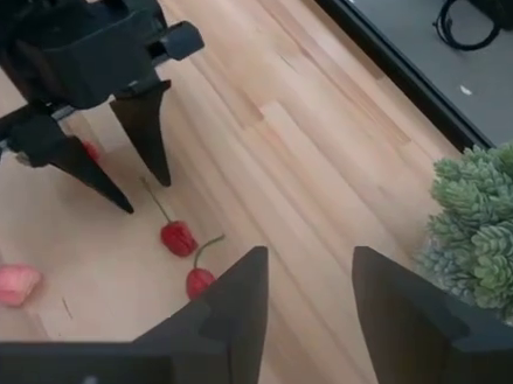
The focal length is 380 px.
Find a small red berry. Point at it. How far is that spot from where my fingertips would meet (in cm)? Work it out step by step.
Where the fingertips would meet: pixel (316, 258), depth ~ 10.9 cm
Small red berry: pixel (201, 273), depth ~ 25.9 cm
Forward = object depth - fingertip depth = 25.9 - 10.9 = 15.0 cm
Right of the fingertips ~ -6.4 cm
Down from the fingertips ~ 3.6 cm
Distance = sqrt(forward**2 + right**2 + down**2) = sqrt(15.0**2 + (-6.4)**2 + 3.6**2) = 16.7 cm
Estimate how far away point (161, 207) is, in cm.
29.4
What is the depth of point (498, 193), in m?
0.23
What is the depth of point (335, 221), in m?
0.32
